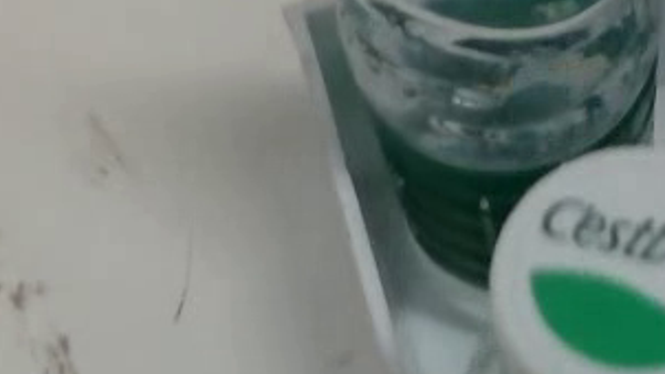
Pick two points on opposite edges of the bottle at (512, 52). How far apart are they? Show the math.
True span ≈ 5.6 cm
Endpoints: (346, 52), (655, 52)
Span in the image = 655 - 346 = 309 px
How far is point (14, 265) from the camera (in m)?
0.361
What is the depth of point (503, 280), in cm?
14.4
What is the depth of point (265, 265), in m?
0.354
